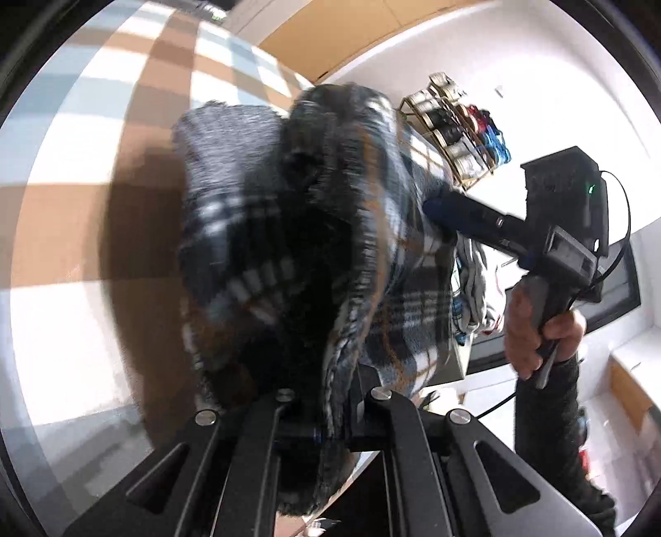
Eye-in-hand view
Give me the range from the camera to the surface at x=470, y=115.
Answer:
986 millimeters.
In this photo, does the shoe rack seen at x=459, y=124 lie less than 2100 millimeters from the point the shot was taken from? Reply YES or NO.
Answer:
YES.
need distance the shoe rack seen at x=459, y=124 to the surface at x=412, y=121
Answer:
312 millimeters.
I want to know how far the surface at x=424, y=106 is from the camera.
Answer:
1100 millimeters.
How do the surface at x=322, y=81 and the surface at x=412, y=121 compare, which is closer to the camera?
Answer:
The surface at x=412, y=121.
